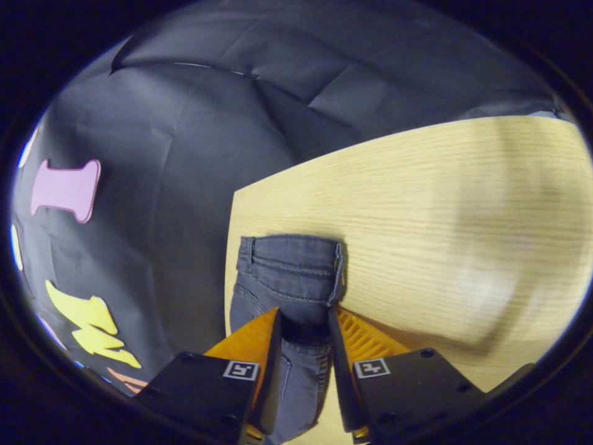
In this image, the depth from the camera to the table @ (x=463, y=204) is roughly 6.7 cm.
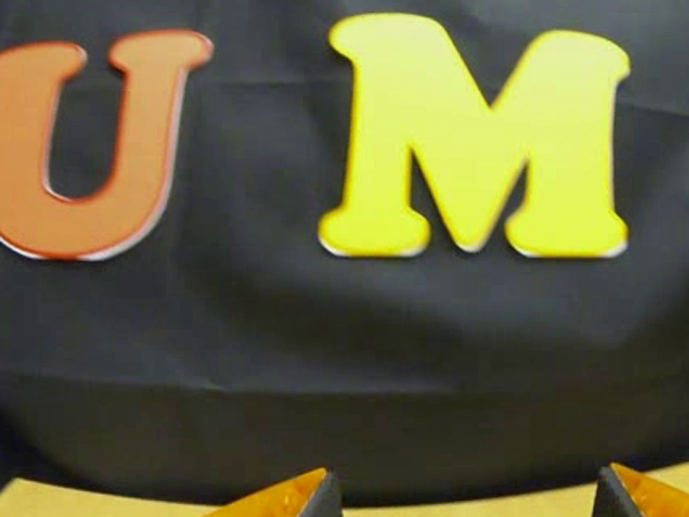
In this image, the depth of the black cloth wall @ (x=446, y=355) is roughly 54.1 cm.
